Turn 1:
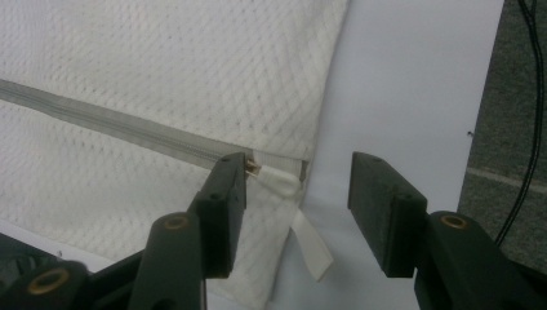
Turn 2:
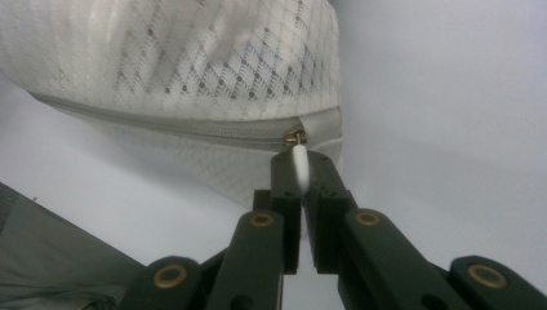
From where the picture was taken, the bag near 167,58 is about 115 mm away.
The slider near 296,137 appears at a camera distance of 105 mm.
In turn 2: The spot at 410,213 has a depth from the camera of 157 mm.
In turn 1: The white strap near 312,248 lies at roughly 145 mm from the camera.
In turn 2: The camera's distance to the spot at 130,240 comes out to 189 mm.
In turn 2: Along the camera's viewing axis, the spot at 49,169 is 215 mm out.
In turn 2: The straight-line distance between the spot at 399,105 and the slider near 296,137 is 97 mm.
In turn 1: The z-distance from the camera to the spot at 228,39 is 174 mm.
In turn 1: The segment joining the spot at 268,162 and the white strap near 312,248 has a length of 51 mm.
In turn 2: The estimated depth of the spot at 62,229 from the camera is 308 mm.
